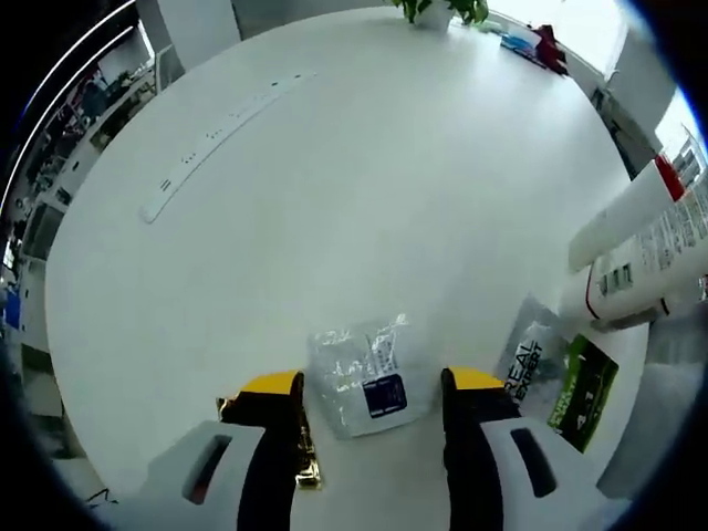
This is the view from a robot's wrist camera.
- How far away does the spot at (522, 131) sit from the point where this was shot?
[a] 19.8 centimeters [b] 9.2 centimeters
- [a]
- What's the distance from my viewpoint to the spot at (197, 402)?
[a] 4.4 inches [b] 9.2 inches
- [a]
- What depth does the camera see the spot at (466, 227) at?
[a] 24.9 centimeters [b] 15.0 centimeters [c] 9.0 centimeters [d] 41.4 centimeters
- [b]
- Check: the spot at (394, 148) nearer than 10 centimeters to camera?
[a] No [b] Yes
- [a]
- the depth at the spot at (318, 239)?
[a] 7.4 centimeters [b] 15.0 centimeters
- [b]
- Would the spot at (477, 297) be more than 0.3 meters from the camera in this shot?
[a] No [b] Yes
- [a]
